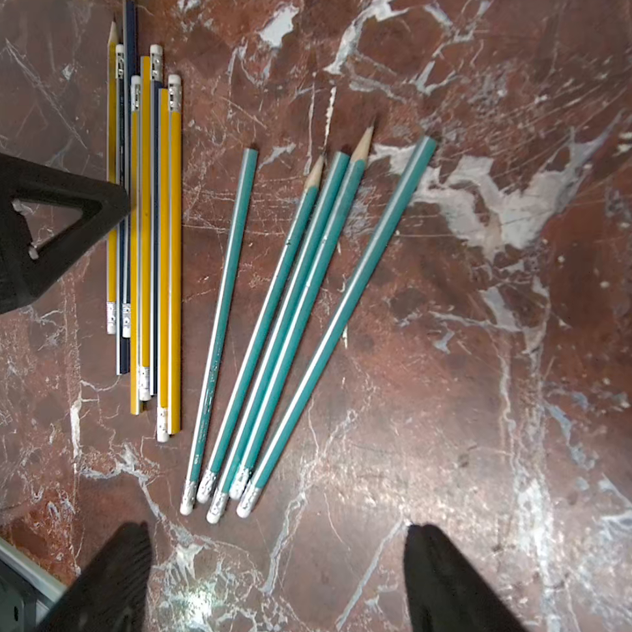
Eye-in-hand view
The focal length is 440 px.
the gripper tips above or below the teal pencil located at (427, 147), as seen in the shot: Below.
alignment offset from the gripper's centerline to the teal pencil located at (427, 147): Right: 6 cm / up: 6 cm.
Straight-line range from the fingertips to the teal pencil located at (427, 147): 14 cm.
